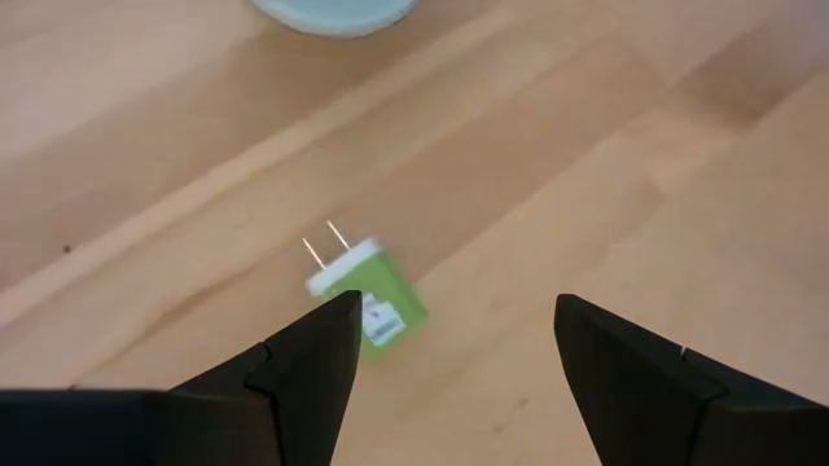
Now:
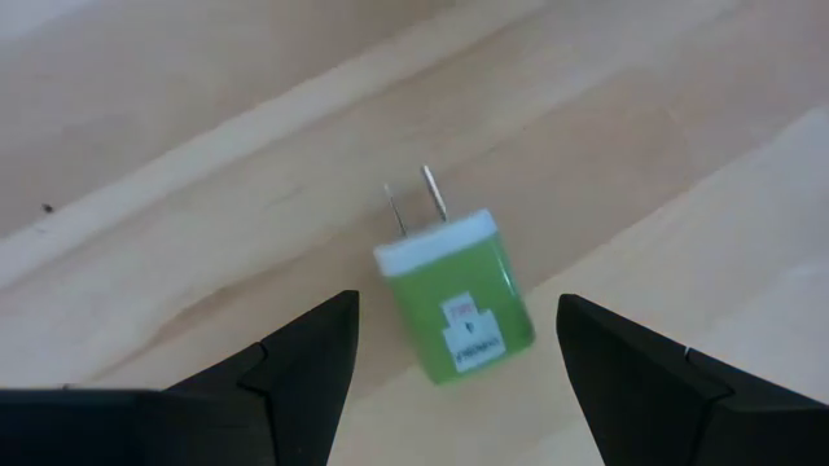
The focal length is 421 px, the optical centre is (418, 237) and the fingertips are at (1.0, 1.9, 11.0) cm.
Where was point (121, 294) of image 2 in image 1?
[118, 305]
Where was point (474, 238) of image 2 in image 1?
[367, 256]
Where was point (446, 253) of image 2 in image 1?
[349, 269]
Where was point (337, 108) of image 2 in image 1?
[272, 165]
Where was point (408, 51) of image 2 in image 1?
[318, 124]
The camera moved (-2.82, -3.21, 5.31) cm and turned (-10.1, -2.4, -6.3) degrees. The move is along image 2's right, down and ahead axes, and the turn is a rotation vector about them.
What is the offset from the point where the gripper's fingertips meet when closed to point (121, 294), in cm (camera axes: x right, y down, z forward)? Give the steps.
Same point in image 1: (118, 305)
Lens distortion: small
Corrected for the turn = (118, 305) rotated by (10.1, 2.4, 6.3) degrees = (144, 198)
Parallax in y = 198 - 294 = -96 px
Pixels from centre = 198 - 237 = -39 px
Depth = (focal length * move down - pixels from centre * move ahead) / parallax = (421 * (-3.21) - (-39) * 5.31) / (-96) = (-1351.41 - (-207.09)) / (-96) = -1144.32 / (-96) = 11.9 cm
Right of the camera = (x - centre x) * depth / focal length = (121 - 418) * 11.9 / 421 = -8.4 cm
Down from the camera = (y - centre y) * depth / focal length = (294 - 237) * 11.9 / 421 = 1.6 cm
Offset = (right, down, depth) - fingertips = (-8.4, 1.6, 11.9) - (1.0, 1.9, 11.0) = (-9.4, -0.3, 0.9) cm
Between the fingers? no
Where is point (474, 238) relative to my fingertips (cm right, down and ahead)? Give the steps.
Same point in image 1: (367, 256)
Lens distortion: small
Corrected for the turn = (367, 256) rotated by (10.1, 2.4, 6.3) degrees = (387, 177)
Parallax in x = 387 - 474 = -87 px
Pixels from centre = 387 - 418 = -31 px
Depth = (focal length * move right - pixels from centre * move ahead) / parallax = (421 * (-2.82) - (-31) * 5.31) / (-87) = (-1187.22 - (-164.61)) / (-87) = -1022.61 / (-87) = 11.8 cm
Right of the camera = (x - centre x) * depth / focal length = (474 - 418) * 11.8 / 421 = 1.6 cm
Down from the camera = (y - centre y) * depth / focal length = (238 - 237) * 11.8 / 421 = 0.0 cm
Offset = (right, down, depth) - fingertips = (1.6, 0.0, 11.8) - (1.0, 1.9, 11.0) = (0.6, -1.9, 0.8) cm
Between the fingers? maybe
